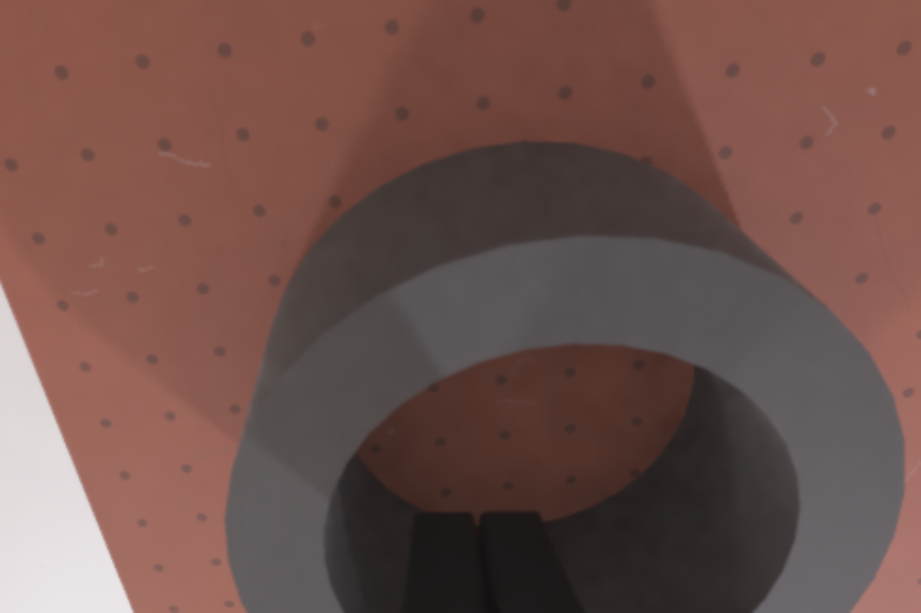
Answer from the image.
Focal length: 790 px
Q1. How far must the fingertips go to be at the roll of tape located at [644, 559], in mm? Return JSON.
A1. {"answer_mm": 55}

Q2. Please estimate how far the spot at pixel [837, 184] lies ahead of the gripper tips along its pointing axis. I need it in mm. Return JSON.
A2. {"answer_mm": 47}

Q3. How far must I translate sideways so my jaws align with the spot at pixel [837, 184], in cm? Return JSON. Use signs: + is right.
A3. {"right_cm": 7.0}

